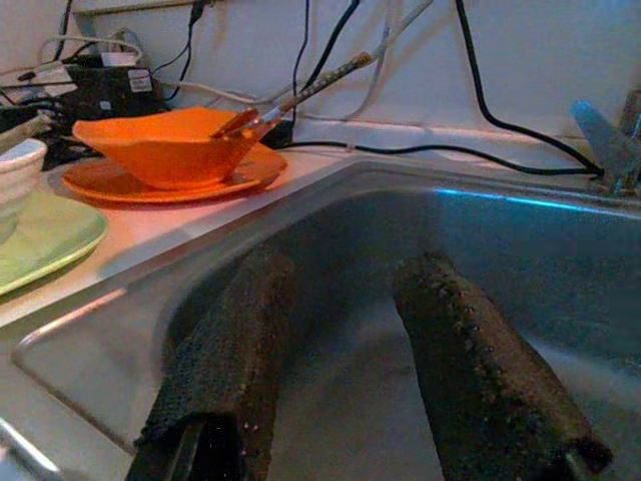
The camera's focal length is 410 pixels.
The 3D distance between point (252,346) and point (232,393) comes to 0.3 in.
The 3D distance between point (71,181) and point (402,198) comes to 12.6 in.
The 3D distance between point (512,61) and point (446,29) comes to 3.0 in.
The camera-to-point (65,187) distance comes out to 15.3 in.
